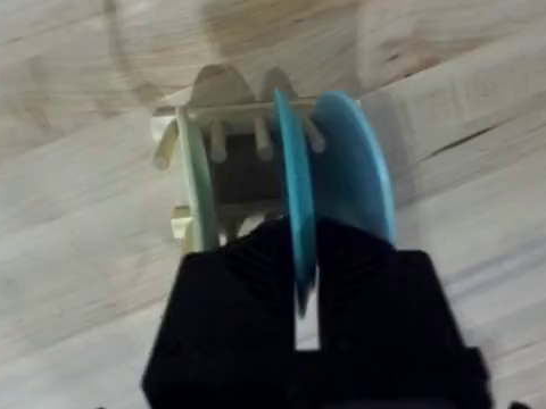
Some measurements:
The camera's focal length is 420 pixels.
The surface at (7, 256) and the surface at (441, 155): distance? Use inches. Round it.
12 inches
Measure the straight-line distance from the surface at (63, 181) to the surface at (1, 306). Use inches. Round it.
4 inches
For the surface at (3, 378) and the surface at (441, 155), which is farther from the camera?
the surface at (3, 378)
Tell me if the surface at (7, 256) is nearer to the camera than 5 inches. (Y/N)
N
Given the surface at (484, 342) and the surface at (63, 181), return the one farther from the camera.
the surface at (484, 342)
Let me know the depth of the surface at (41, 219). Use inches. Round it.
11 inches
Along the viewing direction, how far away is the surface at (1, 306)? Use inches. Round it.
12 inches
